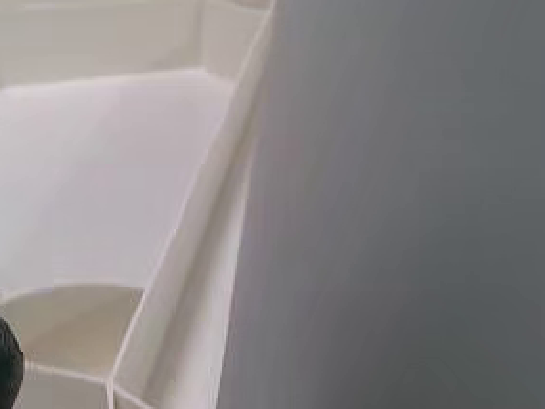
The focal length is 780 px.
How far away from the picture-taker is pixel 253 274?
6.2cm

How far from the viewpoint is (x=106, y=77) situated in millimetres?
331

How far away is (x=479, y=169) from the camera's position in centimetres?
5.1

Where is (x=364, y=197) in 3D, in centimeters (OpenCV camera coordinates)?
(0.6, 0.0, 5.4)

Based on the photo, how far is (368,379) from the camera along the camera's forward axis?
0.056 meters

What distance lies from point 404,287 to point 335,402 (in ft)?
0.035

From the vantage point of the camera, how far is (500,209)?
5.1cm

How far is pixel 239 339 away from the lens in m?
0.064

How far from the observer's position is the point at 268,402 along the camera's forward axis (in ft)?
0.201

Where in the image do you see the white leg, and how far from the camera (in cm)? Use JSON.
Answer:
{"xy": [479, 239], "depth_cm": 5.2}

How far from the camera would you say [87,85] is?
1.059 ft

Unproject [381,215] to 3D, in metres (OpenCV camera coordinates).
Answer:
(0.007, 0.001, 0.053)
